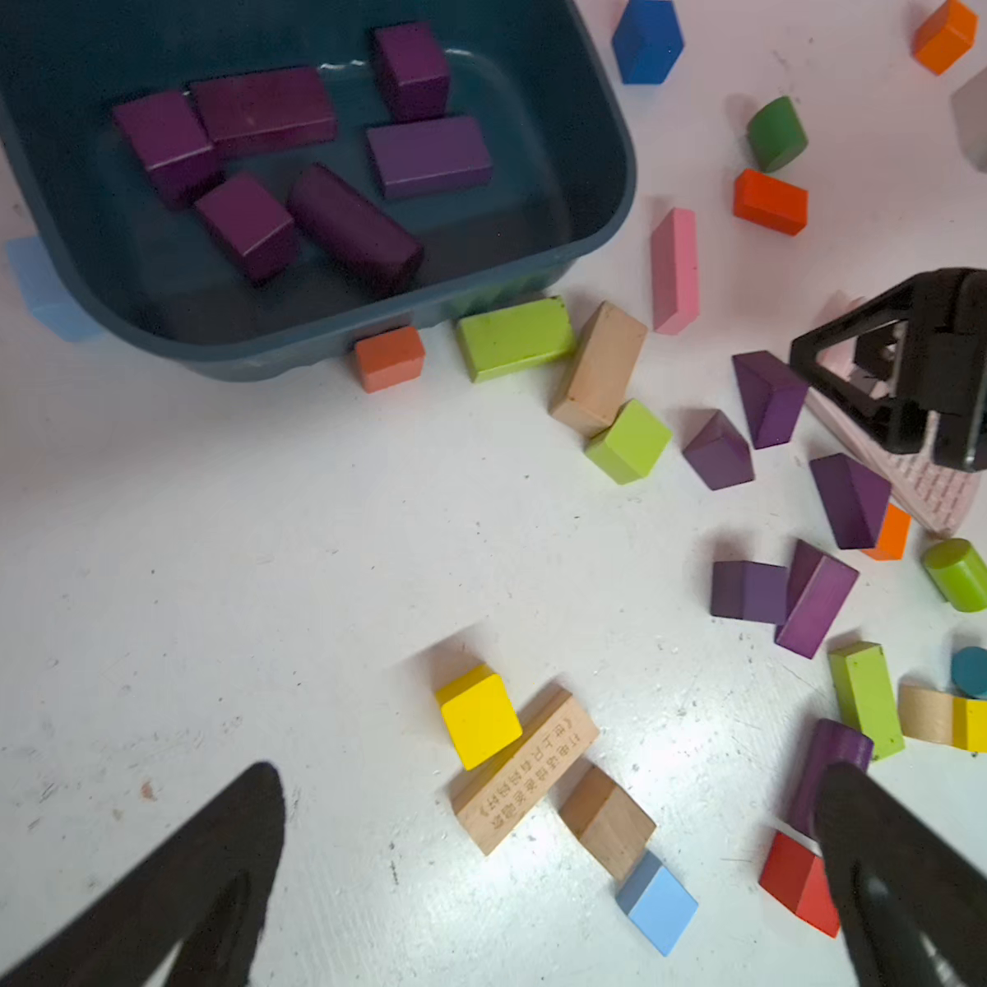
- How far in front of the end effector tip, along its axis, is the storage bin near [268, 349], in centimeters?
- 14.1 centimeters
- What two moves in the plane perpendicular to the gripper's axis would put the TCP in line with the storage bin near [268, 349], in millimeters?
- 103 millimeters to the left; 38 millimeters up
